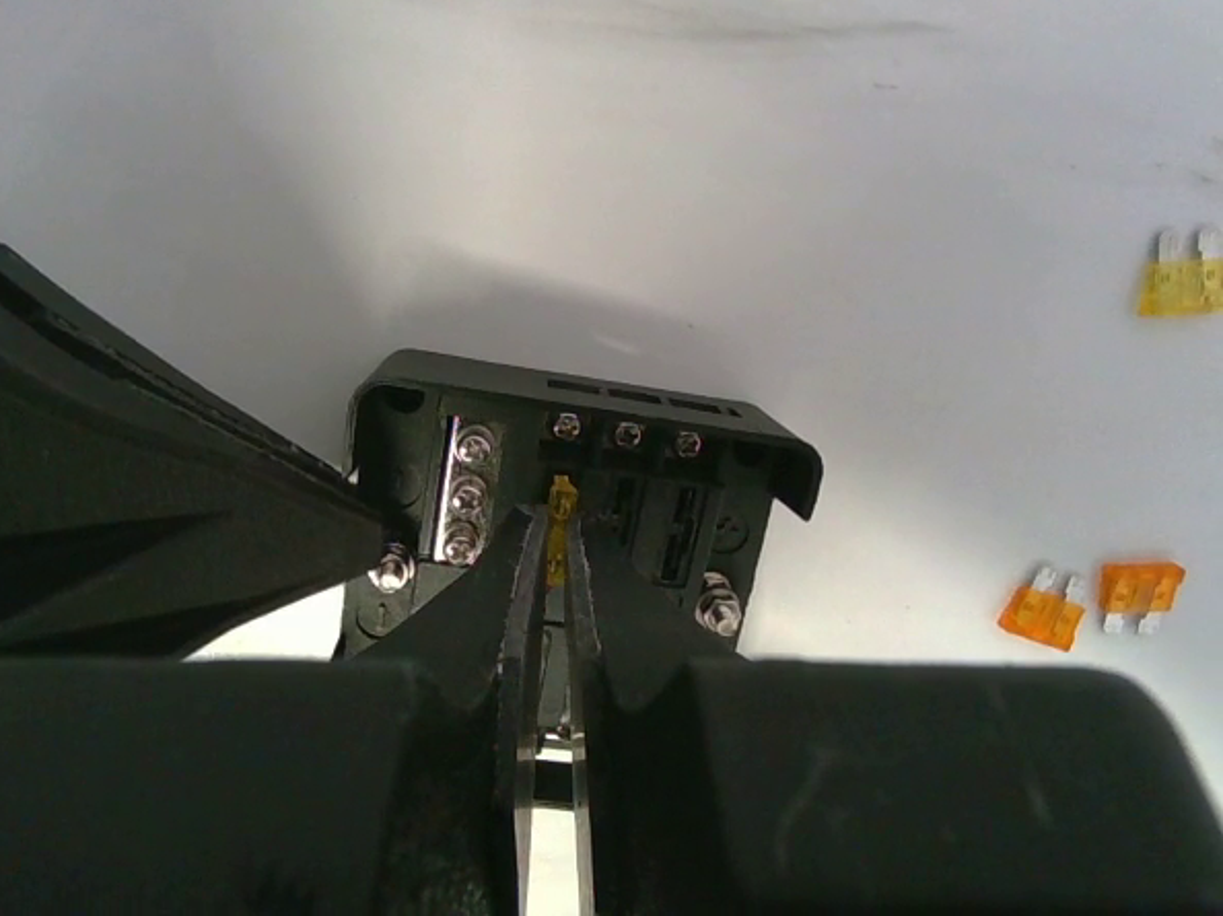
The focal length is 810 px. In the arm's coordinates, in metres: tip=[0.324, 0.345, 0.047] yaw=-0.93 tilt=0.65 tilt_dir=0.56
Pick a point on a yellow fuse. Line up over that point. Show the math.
Yellow fuse: at (561, 503)
Where the gripper would land: (538, 515)
Offset right in the image ≈ 0.005 m
Offset up in the image ≈ 0.001 m
Image right, in the arm's axes = (cos(yaw), sin(yaw)) = (cos(-0.93), sin(-0.93)) = (0.598, -0.802)
Image up, in the arm's axes = (-sin(yaw), cos(yaw)) = (0.802, 0.598)
Move = offset right × image right + offset up × image up = 0.005 × (0.598, -0.802) + 0.001 × (0.802, 0.598) = (0.004, -0.003) m
New position = tip + move = (0.324, 0.345) + (0.004, -0.003) = (0.328, 0.342) m
Distance to move = √(0.004² + (-0.003)²) = 0.005 m
Lined up already (within 0.02 m)? 0.005 < 0.02, so yes
